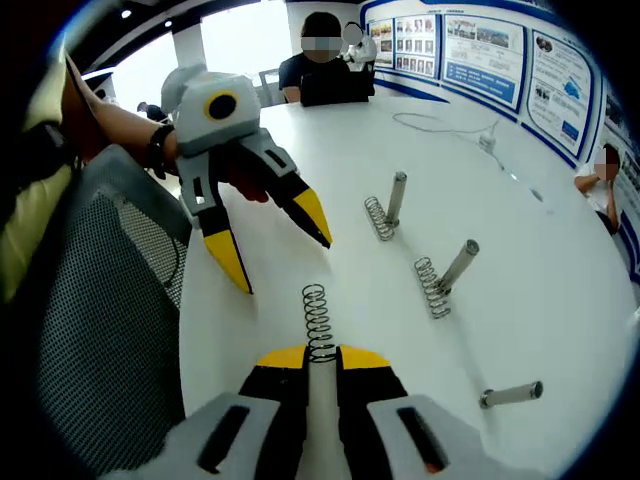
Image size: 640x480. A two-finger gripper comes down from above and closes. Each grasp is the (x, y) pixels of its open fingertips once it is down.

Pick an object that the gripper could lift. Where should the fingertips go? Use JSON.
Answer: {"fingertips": [[428, 283], [477, 259]]}

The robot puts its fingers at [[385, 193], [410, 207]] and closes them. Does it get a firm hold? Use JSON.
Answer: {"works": true}

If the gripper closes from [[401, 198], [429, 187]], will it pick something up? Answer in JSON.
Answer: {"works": false, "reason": "finger_hits_object"}

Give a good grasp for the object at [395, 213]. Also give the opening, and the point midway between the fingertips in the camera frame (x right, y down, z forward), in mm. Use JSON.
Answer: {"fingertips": [[384, 205], [404, 197]], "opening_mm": 26, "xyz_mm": [67, -43, 187]}

